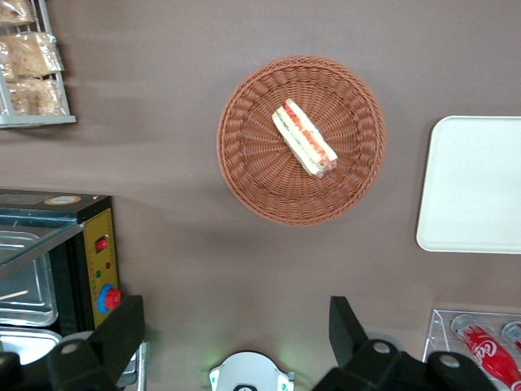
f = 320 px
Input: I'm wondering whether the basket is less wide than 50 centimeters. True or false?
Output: True.
